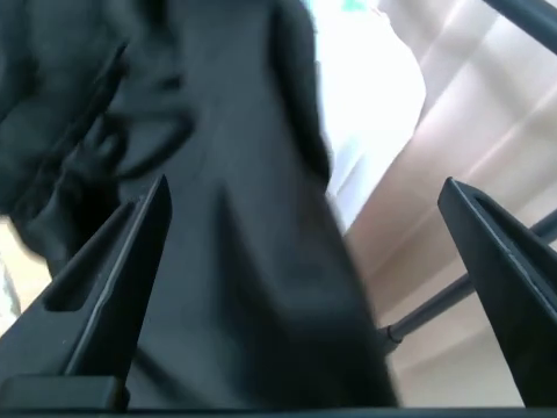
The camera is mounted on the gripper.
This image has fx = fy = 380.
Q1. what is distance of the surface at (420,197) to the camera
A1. The depth of the surface at (420,197) is 25.4 inches.

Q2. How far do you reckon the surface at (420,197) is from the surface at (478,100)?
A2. Going straight from the surface at (420,197) to the surface at (478,100) covers 7.8 inches.

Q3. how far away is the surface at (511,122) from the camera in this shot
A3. The depth of the surface at (511,122) is 19.5 inches.

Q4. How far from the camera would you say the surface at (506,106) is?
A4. Looking through the camera, the surface at (506,106) is about 19.1 inches away.

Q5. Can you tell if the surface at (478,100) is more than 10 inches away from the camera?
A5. Yes

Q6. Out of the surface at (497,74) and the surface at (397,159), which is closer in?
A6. In this photo, of the surface at (497,74) and the surface at (397,159), the one closer to the camera is the surface at (497,74).

